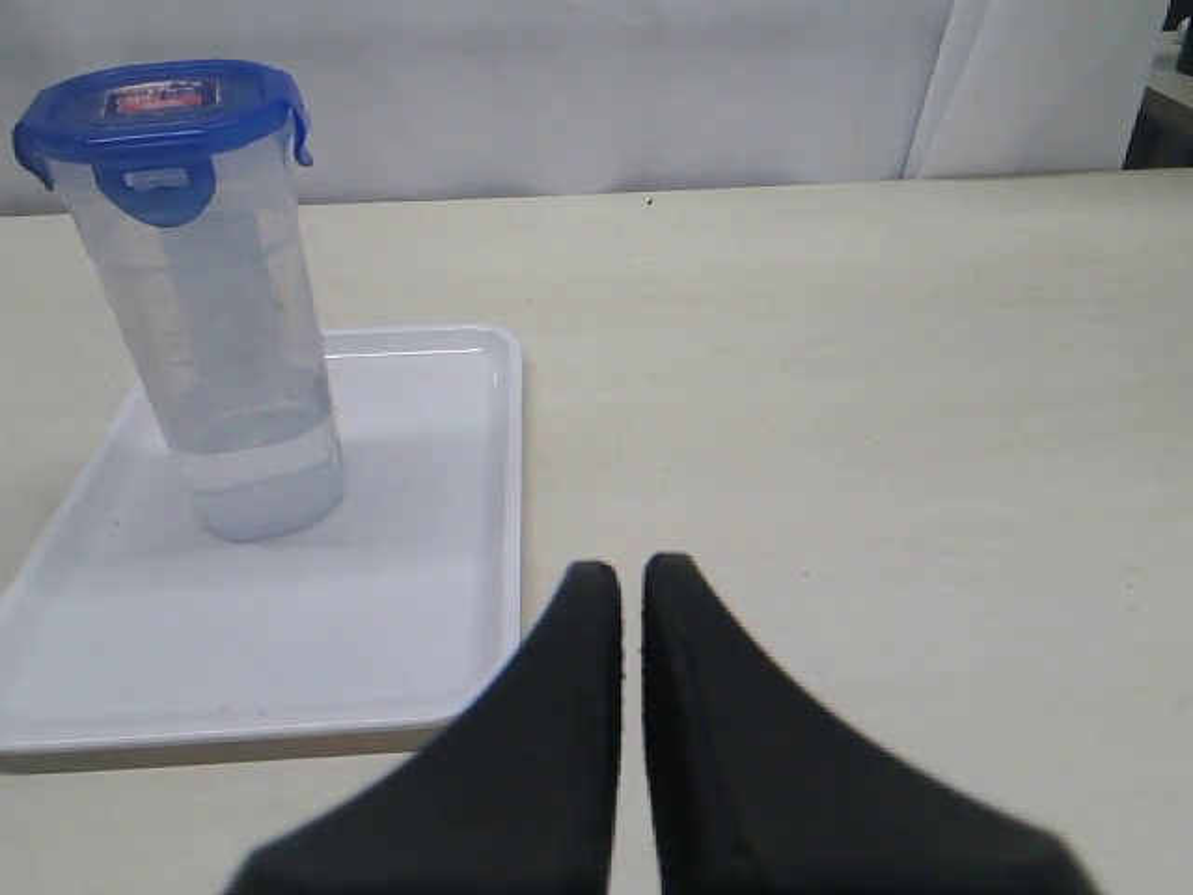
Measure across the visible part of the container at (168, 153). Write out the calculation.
Real size ~ 18.3 cm
Opposite edges: (129, 67), (342, 492)
Apparent size = sqrt((342 - 129)**2 + (492 - 67)**2) = 475 px
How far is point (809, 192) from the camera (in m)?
0.697
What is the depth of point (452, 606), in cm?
35.8
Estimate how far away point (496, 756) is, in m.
0.070
